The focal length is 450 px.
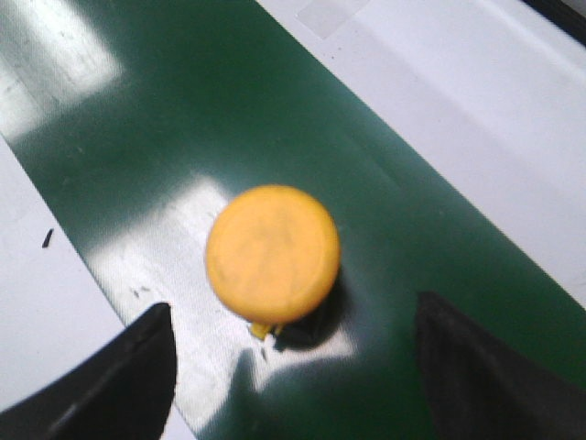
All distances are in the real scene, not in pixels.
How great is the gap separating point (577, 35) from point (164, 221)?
0.956 feet

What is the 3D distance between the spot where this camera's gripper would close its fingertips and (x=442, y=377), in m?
0.036

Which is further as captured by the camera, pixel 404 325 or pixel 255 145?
pixel 255 145

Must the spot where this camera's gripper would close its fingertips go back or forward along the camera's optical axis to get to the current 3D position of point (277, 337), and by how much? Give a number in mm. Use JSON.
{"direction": "forward", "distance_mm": 68}

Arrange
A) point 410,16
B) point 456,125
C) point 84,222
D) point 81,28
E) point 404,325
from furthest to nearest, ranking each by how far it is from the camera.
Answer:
point 410,16 → point 456,125 → point 81,28 → point 84,222 → point 404,325

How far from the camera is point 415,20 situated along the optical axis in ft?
1.039

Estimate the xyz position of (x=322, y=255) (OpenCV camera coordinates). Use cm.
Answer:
(0.8, 1.2, 11.7)

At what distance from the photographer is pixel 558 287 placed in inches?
7.10

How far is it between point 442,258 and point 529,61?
0.185 m

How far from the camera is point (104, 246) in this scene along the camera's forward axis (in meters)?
0.205

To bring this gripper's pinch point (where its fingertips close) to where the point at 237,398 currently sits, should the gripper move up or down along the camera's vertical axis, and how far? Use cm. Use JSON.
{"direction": "down", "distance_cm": 4.2}

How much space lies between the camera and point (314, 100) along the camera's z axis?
8.62 inches

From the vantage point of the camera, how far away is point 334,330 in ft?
0.601

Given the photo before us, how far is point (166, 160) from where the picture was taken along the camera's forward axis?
217 mm

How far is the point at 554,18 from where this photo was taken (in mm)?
306

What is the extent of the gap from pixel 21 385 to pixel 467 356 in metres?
0.263

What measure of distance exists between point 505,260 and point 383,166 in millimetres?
64

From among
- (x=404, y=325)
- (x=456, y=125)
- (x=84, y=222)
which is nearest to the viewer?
(x=404, y=325)

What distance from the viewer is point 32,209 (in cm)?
29.5

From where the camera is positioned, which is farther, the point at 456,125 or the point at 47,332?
the point at 456,125

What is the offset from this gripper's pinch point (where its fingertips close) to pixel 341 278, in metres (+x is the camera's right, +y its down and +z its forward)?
(0.019, -0.003, 0.073)

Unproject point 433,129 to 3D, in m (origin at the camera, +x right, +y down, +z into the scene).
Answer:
(0.091, -0.051, 0.287)

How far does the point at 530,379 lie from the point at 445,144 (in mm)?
227

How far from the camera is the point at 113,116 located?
9.00 inches

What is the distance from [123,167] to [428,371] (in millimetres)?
170

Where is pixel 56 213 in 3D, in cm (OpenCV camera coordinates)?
(-10.9, 0.2, 21.3)

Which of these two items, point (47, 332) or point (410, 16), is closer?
point (47, 332)
